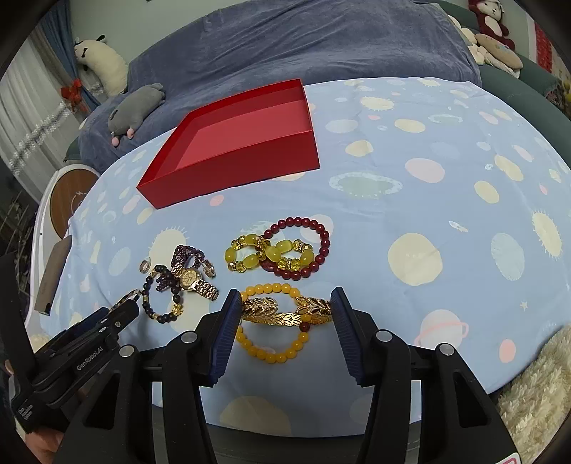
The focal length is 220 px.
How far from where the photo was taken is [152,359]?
0.202 ft

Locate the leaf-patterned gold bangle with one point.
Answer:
[286,316]

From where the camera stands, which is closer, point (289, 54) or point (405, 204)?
point (405, 204)

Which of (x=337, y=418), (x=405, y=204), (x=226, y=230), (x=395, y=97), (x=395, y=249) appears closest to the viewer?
(x=337, y=418)

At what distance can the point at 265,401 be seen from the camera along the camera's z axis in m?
0.122

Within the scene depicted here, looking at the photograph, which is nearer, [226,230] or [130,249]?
[226,230]

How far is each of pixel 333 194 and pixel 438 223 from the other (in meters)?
0.105

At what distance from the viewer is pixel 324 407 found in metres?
0.111

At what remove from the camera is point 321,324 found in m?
0.145

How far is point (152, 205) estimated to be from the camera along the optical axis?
0.291 meters

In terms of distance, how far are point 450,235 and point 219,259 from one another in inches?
8.28

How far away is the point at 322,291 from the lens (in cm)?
16.0

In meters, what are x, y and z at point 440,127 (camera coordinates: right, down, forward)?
(0.226, -0.165, 0.235)

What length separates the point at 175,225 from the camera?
247 millimetres

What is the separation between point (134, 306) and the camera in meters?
0.151

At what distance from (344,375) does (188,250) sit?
18.2 centimetres

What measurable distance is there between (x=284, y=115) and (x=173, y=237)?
26.6cm

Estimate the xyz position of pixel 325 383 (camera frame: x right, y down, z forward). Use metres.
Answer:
(0.025, 0.093, 0.121)

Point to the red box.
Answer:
(243, 143)
